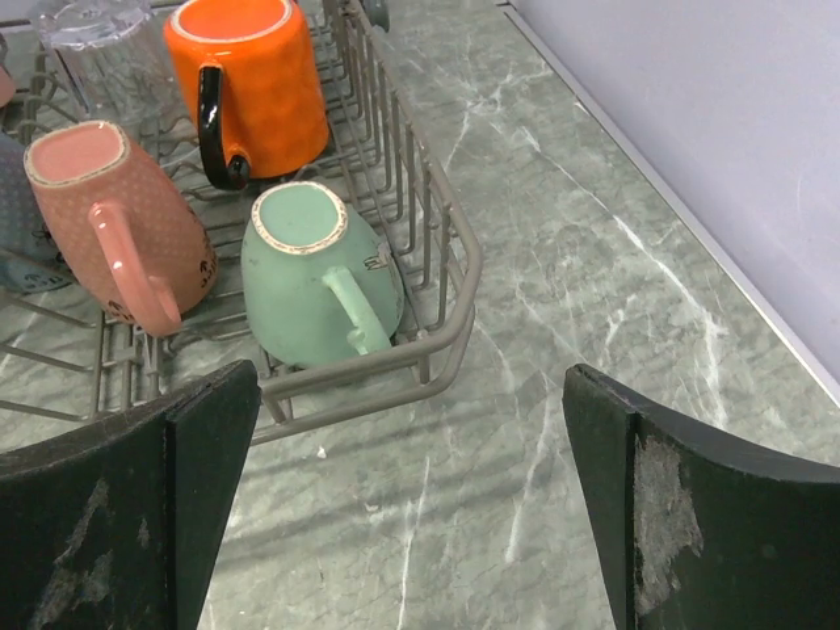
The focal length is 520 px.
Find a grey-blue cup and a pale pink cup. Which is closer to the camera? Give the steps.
Grey-blue cup: at (24, 235), depth ~ 27.0 cm
Pale pink cup: at (129, 236), depth ~ 22.7 cm
Comparison: 22.7 < 27.0
Answer: pale pink cup
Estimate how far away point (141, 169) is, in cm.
23.4
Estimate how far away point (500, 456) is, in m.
0.249
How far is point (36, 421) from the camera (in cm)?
25.7
